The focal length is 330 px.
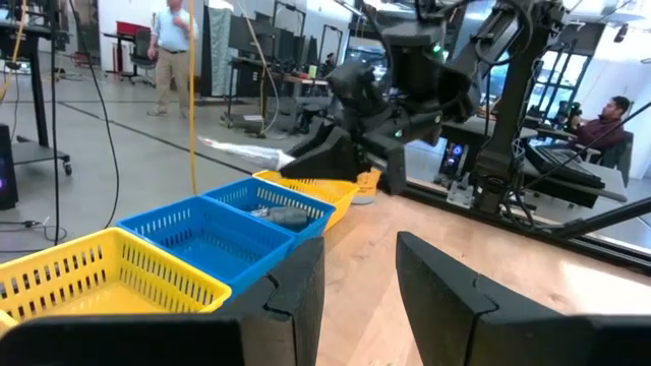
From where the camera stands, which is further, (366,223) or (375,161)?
(366,223)

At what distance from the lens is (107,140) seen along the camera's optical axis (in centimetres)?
329.5

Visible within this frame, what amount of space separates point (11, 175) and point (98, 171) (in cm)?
70.2

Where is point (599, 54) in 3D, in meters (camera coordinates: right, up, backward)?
(3.107, 1.515, -3.731)

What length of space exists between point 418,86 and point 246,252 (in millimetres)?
284

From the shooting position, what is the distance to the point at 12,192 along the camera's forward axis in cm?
191.5

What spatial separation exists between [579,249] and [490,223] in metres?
0.16

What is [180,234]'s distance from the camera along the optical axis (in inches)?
15.95

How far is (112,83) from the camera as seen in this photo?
5.64 m

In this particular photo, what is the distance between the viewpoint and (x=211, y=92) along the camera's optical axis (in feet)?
14.12

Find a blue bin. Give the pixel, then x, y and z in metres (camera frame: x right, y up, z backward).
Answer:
[280,215], at (-0.067, -0.040, -0.460)

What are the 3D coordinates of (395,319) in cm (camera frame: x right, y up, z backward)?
(7.3, -14.5, -35.8)

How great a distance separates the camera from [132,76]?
5.76 m

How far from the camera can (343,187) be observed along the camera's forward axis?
22.90 inches

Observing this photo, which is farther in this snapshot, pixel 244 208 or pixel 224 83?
pixel 224 83

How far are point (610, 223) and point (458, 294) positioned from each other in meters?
0.73

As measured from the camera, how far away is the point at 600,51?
12.231ft

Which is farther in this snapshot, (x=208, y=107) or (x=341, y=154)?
(x=208, y=107)
